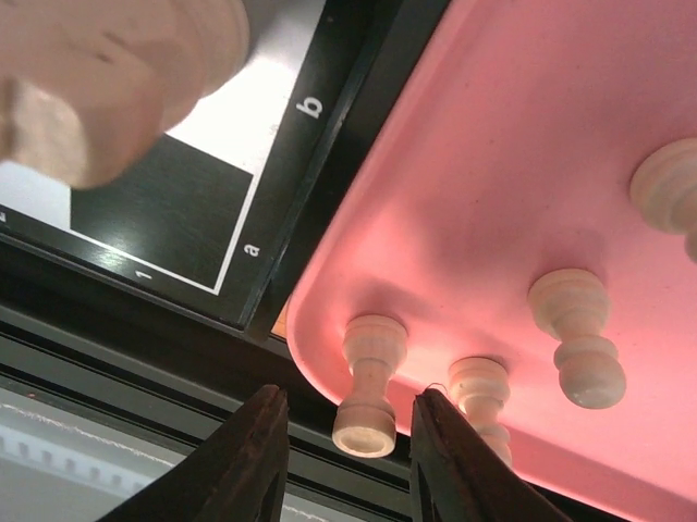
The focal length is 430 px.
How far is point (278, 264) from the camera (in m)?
0.086
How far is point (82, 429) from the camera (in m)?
0.175
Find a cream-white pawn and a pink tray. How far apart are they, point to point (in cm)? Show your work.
Cream-white pawn: at (570, 301), depth ~ 8.8 cm
Pink tray: at (492, 184), depth ~ 8.2 cm
Gap in the image plane ~ 3.0 cm
Depth gap = 8.8 - 8.2 = 0.6 cm
Distance = sqrt(gap in the image plane**2 + depth gap**2) = sqrt(3.0**2 + 0.6**2) = 3.1 cm
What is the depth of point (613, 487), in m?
0.135
